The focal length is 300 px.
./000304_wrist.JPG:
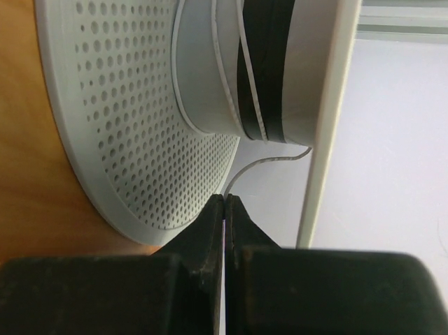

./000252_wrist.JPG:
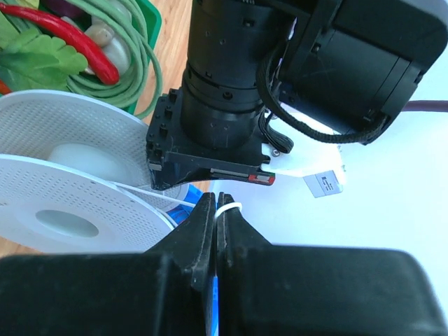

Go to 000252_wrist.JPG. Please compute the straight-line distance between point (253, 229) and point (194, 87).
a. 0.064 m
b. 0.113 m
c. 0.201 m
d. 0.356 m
b
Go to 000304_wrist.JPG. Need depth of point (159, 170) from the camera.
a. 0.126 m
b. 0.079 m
a
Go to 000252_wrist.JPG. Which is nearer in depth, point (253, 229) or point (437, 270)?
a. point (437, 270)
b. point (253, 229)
b
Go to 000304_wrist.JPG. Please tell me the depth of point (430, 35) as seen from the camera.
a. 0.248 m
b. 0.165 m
a
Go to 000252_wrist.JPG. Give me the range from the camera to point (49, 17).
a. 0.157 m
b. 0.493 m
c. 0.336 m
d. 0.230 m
c
